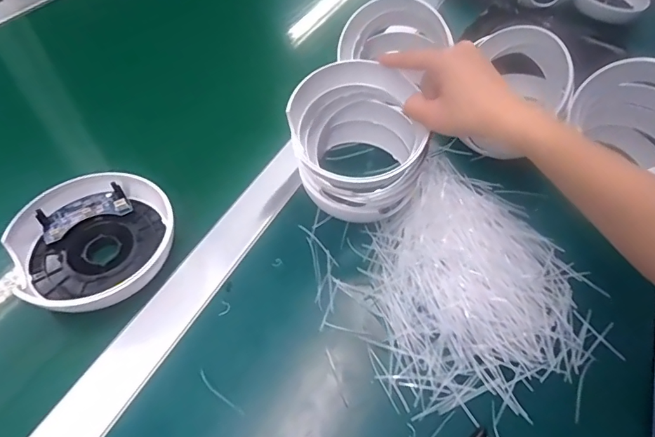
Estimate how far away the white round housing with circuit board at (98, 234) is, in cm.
36.3
